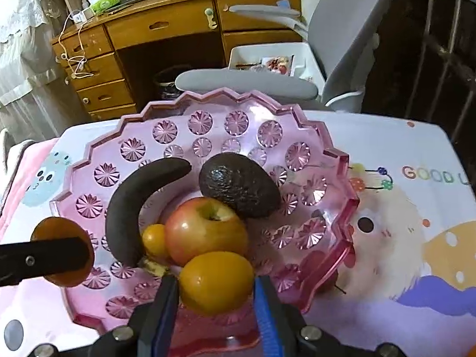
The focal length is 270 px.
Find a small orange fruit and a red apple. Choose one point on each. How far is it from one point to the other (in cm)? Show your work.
Small orange fruit: pixel (154, 239), depth ≈ 23.8 cm
Red apple: pixel (206, 231), depth ≈ 19.3 cm
Gap across the image ≈ 5.0 cm
Depth gap = 23.8 - 19.3 = 4.5 cm
Total distance = √(gap across the image² + depth gap²) = √(5.0² + 4.5²) = 6.7 cm
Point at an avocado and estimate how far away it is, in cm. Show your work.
Location: (237, 184)
Edge pixels: (203, 163), (279, 208)
Apparent span = √((279 - 203)² + (208 - 163)²) = 88 px
Real span ≈ 8.1 cm
Distance from the camera = focal length · real span / apparent span = 270 · 8.1 / 88 = 24.9 cm
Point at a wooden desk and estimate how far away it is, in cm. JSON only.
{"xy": [144, 33], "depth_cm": 92.9}
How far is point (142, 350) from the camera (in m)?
0.07
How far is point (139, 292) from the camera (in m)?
0.21
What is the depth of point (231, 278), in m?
0.12
